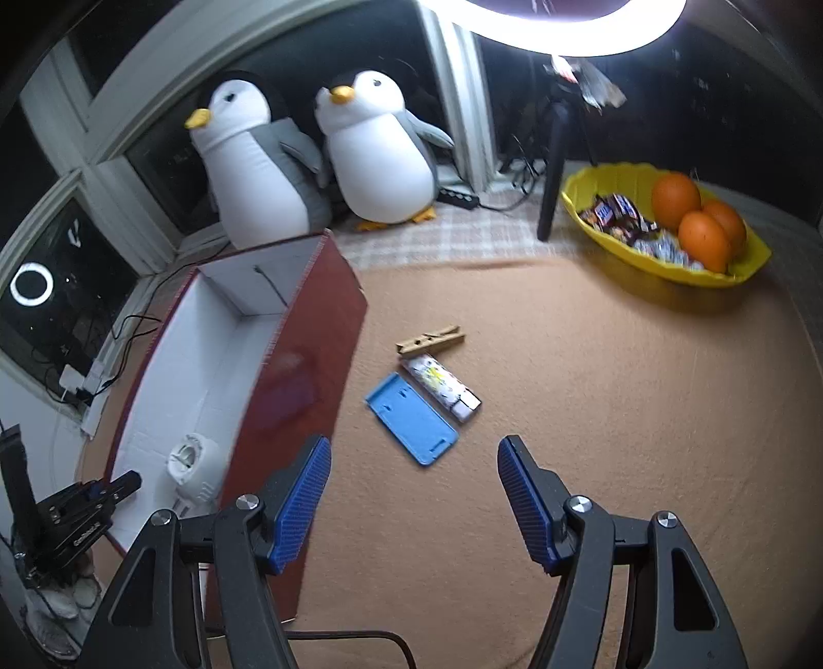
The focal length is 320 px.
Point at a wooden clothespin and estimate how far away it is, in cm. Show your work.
Pixel: (438, 340)
Endpoints: (397, 351), (464, 333)
Size in the image = sqrt((464 - 397)^2 + (351 - 333)^2) = 69 px
Physical size: about 6.1 cm
Depth = focal length * physical size / size in the image = 320 * 6.1 / 69 = 28.3 cm
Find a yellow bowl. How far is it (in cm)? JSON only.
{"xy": [630, 179], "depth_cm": 30.3}
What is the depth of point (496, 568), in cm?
18.0
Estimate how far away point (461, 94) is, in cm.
27.8
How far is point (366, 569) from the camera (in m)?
0.198
